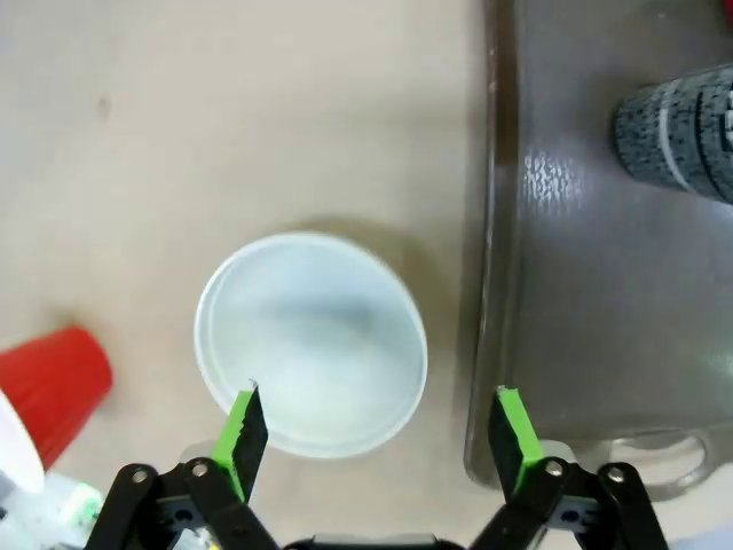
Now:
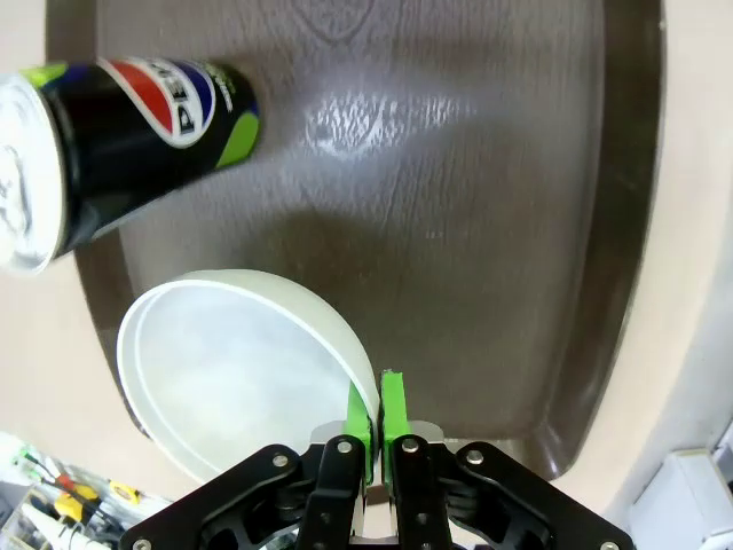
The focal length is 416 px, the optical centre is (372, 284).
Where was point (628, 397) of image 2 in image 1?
out of view
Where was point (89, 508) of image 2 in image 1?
out of view
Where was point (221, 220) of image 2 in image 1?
[638, 232]
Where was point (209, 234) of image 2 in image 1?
[623, 244]
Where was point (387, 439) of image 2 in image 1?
on the gripper
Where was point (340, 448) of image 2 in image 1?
on the gripper
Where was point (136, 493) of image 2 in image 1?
out of view
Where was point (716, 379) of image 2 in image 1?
out of view
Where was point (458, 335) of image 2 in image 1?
out of view
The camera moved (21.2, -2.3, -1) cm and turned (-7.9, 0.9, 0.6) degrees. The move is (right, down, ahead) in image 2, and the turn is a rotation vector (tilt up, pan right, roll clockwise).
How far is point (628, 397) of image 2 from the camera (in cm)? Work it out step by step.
Same point in image 1: out of view, so can't triangulate
Depth by eye ≈ 21.8 cm
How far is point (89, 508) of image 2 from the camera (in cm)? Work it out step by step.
Same point in image 1: out of view, so can't triangulate
Depth by eye ≈ 63.0 cm
